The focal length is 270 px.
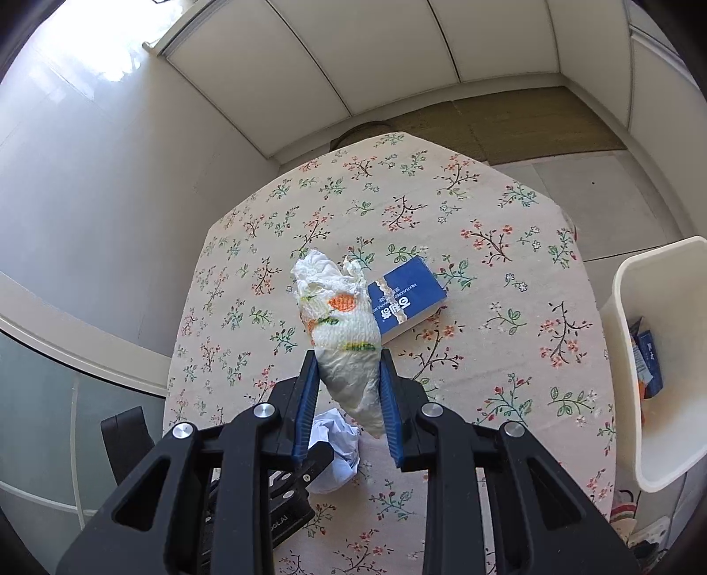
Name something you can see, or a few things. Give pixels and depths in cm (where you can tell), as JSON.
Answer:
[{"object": "blue paper ball", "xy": [336, 447]}, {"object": "blue box", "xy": [409, 301], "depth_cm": 23.6}, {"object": "white bin", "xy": [663, 442]}]

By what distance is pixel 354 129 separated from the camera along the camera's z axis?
2.889ft

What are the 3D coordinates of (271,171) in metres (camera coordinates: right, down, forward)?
(-0.314, -0.500, 1.017)

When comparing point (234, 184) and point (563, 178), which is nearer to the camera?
point (563, 178)

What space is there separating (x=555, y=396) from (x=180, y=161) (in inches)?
36.62

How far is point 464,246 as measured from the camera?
25.0cm

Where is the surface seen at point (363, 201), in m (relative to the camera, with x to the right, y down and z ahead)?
(0.019, -0.117, 0.336)

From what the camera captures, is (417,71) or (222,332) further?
(417,71)

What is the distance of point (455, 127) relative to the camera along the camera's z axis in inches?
26.87

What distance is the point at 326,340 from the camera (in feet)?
0.360

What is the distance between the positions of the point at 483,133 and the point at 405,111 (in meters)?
0.317

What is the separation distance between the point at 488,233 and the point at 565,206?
1.361ft

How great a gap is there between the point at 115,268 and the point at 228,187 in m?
0.474

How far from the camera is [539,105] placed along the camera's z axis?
1.825ft

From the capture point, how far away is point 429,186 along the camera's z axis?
303mm

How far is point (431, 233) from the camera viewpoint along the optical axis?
0.273 m

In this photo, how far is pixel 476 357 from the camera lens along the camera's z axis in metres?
0.205

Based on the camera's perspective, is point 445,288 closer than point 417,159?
Yes
